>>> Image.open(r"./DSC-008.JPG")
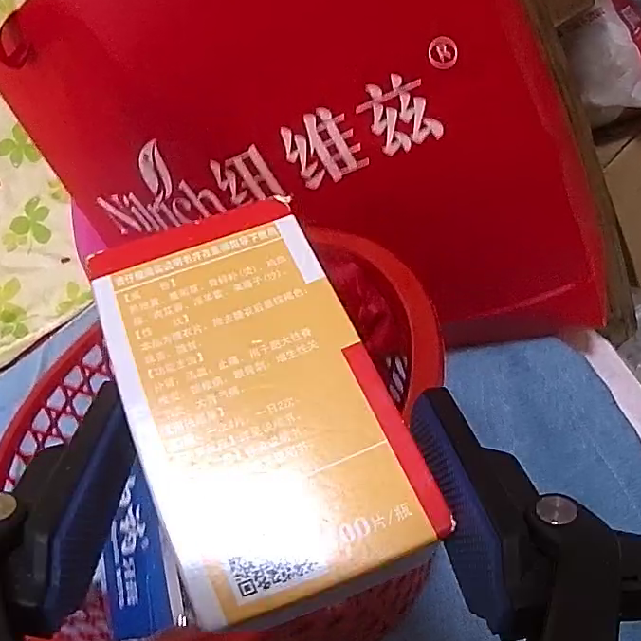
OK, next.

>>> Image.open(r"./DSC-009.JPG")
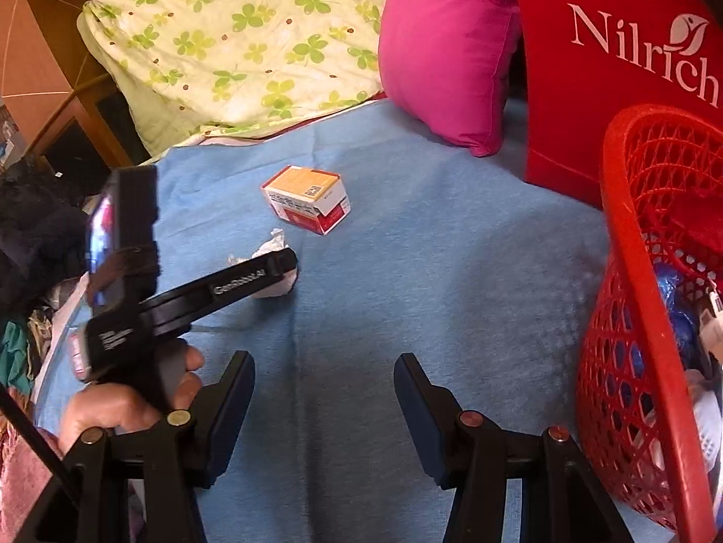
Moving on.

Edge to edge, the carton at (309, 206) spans 2.5 inches.
